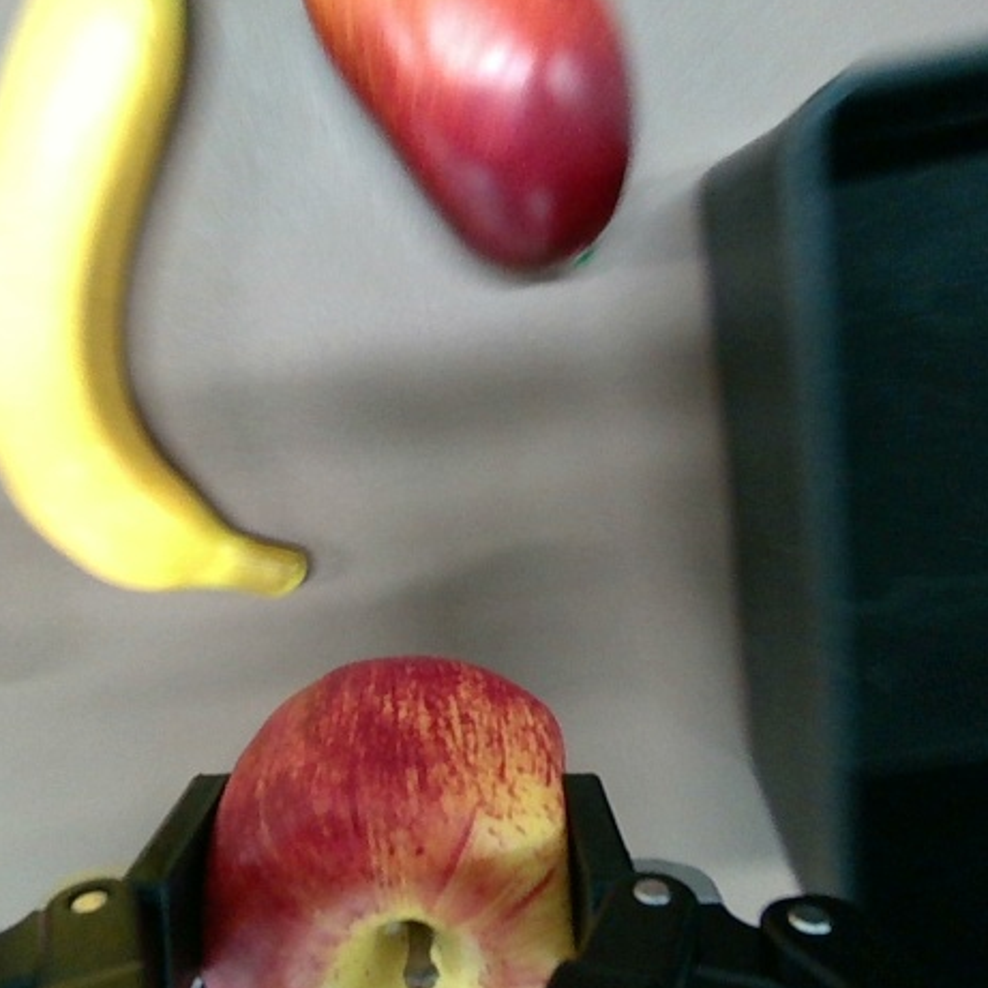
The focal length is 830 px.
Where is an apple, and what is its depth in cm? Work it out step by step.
Pixel: (393, 821)
Edge pixels: (213, 829), (566, 829)
Apparent span = 566 - 213 = 353 px
Real span ≈ 6.0 cm
Depth = focal length * real span / apparent span = 830 * 6.0 / 353 = 14.1 cm
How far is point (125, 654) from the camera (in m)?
0.296
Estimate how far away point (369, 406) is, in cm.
26.7
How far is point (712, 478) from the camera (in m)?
0.273
